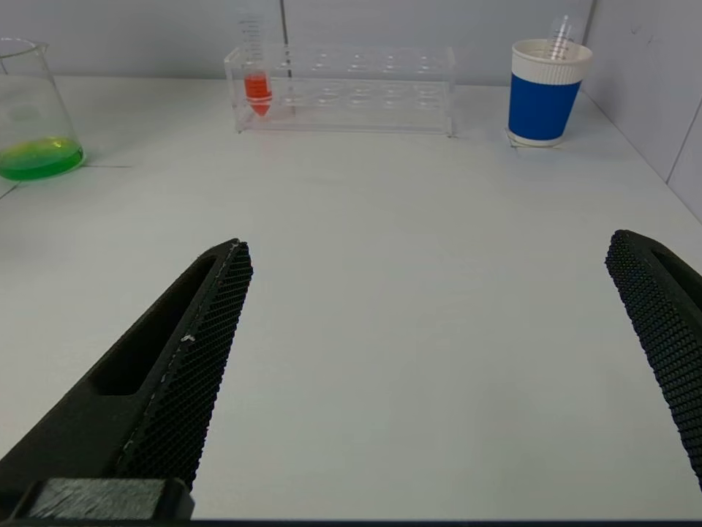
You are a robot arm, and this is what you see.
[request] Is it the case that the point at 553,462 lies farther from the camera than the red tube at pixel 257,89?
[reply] nope
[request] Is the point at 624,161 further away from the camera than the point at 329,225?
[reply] yep
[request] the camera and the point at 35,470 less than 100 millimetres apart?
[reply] yep
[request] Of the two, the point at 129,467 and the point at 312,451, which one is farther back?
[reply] the point at 312,451
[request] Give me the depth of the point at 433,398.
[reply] 249 millimetres
